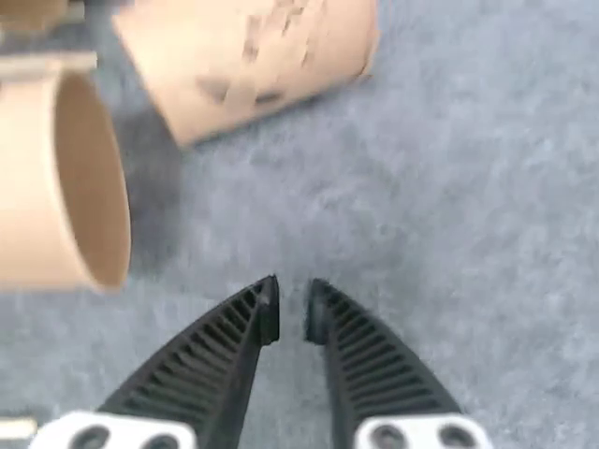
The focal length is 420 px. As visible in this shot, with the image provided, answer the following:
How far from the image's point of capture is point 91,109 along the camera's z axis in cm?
15.6

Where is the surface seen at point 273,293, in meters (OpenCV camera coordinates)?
(-0.011, 0.021, 0.129)

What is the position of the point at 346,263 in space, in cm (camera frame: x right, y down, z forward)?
(1.7, 1.8, 19.4)

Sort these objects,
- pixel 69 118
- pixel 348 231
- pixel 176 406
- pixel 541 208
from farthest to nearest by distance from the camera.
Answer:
pixel 541 208
pixel 348 231
pixel 69 118
pixel 176 406

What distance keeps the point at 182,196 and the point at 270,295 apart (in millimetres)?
84

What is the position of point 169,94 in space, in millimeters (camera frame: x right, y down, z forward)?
(-49, -46, 148)

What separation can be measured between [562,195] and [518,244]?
43 mm

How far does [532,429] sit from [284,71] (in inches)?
7.42

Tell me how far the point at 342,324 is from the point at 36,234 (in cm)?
8.4

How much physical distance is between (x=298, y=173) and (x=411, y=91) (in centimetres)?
8.2

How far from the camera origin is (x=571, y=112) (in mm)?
249

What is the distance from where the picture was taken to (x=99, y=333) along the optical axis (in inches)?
6.51

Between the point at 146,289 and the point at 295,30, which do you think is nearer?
the point at 295,30

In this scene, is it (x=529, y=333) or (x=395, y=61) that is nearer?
(x=529, y=333)

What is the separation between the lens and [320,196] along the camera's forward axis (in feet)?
0.658

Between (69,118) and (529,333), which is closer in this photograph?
(69,118)

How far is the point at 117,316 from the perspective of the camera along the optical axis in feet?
0.553

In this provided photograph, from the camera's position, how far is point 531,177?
0.753 ft

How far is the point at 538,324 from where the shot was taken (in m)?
0.206

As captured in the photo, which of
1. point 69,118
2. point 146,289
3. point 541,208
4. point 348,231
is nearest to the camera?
point 69,118

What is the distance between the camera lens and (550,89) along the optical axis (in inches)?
9.89

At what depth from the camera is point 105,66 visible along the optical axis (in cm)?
19.6

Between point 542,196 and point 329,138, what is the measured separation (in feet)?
0.392
